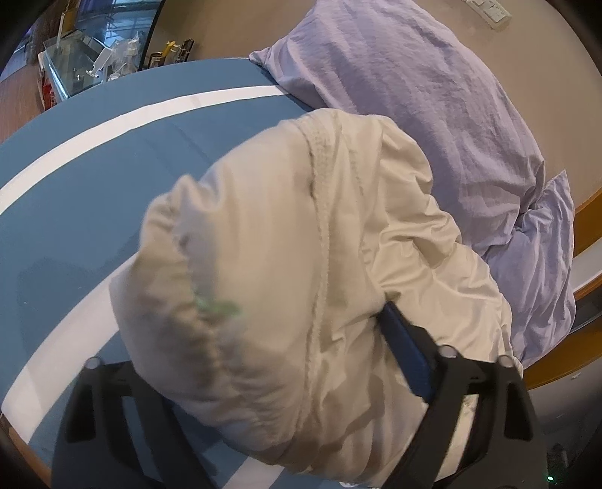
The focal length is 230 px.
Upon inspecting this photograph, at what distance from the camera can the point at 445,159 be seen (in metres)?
0.299

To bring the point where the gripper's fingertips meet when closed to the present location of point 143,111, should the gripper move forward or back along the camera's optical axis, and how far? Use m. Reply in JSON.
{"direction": "forward", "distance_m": 0.026}

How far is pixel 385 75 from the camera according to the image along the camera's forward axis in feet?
0.870

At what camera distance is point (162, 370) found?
0.177 ft

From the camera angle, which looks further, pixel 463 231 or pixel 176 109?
pixel 463 231

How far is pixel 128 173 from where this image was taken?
0.427ft

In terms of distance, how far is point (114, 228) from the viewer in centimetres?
11.2

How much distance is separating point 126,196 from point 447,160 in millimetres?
411

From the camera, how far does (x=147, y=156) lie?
14.4cm

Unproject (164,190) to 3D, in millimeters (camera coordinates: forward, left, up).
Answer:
(143, 97, 40)

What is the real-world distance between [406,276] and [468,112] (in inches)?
13.41

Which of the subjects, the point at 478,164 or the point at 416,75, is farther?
the point at 478,164

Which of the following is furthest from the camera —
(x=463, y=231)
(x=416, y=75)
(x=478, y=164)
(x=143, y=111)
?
(x=463, y=231)

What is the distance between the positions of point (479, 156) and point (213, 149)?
0.398m

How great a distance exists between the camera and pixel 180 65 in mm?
215

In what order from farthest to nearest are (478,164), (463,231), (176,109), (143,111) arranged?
(463,231)
(478,164)
(176,109)
(143,111)

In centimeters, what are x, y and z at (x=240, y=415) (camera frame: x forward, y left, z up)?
(6.3, 2.1, -5.9)

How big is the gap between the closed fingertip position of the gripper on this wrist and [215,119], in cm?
20.2

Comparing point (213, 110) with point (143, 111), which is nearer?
point (143, 111)

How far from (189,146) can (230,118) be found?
0.237 ft

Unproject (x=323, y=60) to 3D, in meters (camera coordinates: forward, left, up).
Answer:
(0.280, -0.037, 0.296)

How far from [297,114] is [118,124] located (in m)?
0.240

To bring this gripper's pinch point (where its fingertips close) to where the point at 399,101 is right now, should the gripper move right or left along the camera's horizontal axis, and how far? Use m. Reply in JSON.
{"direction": "right", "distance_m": 0.153}

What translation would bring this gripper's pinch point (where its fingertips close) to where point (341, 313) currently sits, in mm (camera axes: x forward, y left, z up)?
(-35, -18, 6)

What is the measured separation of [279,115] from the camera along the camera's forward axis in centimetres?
27.1

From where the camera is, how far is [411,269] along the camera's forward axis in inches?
5.11

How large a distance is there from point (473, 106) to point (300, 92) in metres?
0.291
